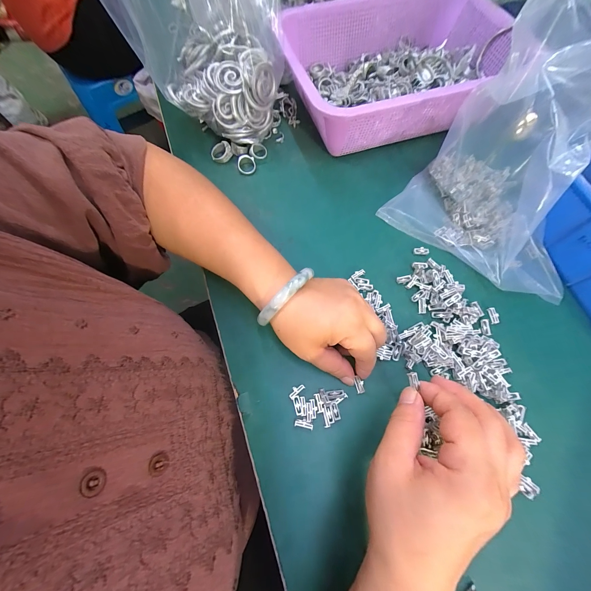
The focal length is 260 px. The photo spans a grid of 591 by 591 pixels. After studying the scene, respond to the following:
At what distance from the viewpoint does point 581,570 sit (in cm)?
19.3

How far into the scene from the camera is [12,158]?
0.16 metres

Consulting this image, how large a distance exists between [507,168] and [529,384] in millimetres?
254

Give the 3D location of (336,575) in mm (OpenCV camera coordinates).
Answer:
(31, 213, 195)

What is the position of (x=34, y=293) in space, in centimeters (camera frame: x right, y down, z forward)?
(-15.9, -0.1, 15.6)

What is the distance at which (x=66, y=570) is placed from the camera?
0.13 meters

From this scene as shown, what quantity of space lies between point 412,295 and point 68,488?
0.30 meters

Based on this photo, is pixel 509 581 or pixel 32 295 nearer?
pixel 32 295

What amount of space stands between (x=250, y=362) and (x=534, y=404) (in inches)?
10.55

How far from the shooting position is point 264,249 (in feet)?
0.77

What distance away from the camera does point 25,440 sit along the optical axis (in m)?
0.13

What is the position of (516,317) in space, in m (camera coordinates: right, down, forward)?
(0.233, 0.023, 0.270)

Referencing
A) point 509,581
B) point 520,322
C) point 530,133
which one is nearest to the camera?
point 509,581

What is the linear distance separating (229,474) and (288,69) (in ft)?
1.72

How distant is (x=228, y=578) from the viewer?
0.18 metres

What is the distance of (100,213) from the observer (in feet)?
0.67

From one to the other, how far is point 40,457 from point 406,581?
0.20 meters

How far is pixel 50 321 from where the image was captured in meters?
0.15

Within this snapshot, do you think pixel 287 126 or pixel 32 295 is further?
pixel 287 126

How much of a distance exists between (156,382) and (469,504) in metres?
0.20

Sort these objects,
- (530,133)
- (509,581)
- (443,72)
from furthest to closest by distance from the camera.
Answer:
(443,72)
(530,133)
(509,581)

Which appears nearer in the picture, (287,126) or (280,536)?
(280,536)

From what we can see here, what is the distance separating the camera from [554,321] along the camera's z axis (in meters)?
0.27
